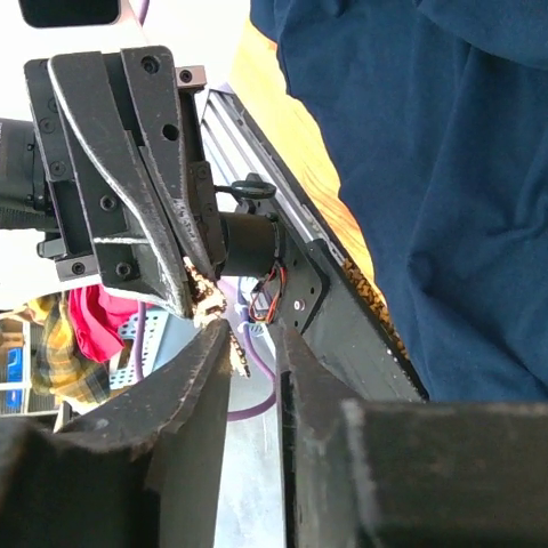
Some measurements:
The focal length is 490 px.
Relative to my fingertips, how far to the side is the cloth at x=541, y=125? From here, 5.7 inches right.
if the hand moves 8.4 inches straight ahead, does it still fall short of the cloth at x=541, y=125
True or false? False
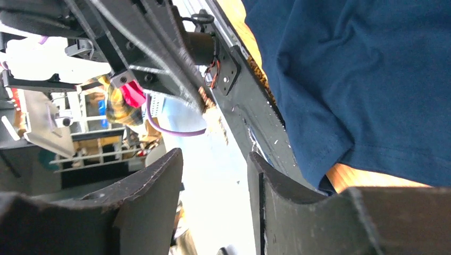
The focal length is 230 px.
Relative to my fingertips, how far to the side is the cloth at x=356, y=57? From here, 5.1 inches right.
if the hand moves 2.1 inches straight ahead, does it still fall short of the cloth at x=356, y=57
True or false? True
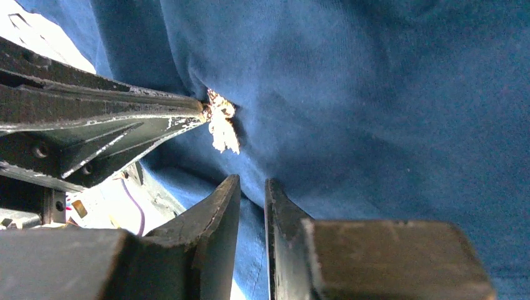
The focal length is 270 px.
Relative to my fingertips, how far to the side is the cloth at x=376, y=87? From here, 1.6 inches right.
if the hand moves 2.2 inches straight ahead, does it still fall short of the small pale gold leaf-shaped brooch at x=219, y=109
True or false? False
